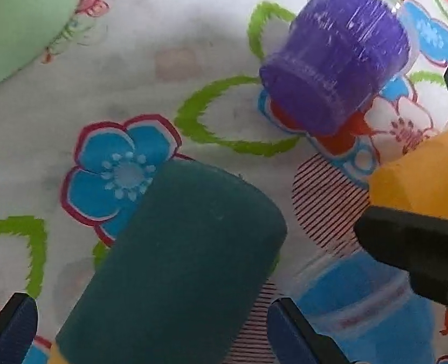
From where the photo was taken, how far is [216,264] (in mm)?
122

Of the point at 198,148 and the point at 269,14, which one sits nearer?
the point at 198,148

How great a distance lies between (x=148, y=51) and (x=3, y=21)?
0.12 metres

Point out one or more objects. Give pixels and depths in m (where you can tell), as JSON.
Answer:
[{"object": "orange cup", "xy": [447, 182]}, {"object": "flowered tablecloth", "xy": [189, 10], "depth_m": 0.219}, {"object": "dark teal cup", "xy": [172, 290], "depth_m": 0.115}, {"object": "blue cup", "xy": [367, 317], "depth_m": 0.168}]

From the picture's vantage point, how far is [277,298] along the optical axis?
16.8 centimetres

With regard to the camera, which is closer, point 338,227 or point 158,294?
point 158,294

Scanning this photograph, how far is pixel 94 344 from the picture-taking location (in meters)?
0.10

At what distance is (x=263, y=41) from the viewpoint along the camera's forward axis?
216mm

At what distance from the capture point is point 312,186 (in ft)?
0.61

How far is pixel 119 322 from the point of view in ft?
0.35

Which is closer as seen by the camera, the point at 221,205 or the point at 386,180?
the point at 221,205

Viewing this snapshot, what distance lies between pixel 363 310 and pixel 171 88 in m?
0.17

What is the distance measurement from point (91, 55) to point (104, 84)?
28mm

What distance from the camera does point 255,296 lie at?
13.6cm

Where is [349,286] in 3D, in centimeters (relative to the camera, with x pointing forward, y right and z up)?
(17.3, 7.4, -5.7)

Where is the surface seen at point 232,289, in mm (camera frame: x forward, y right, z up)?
(124, 4, -41)

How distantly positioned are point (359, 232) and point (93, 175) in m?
0.14

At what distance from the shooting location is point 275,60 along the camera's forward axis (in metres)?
0.16
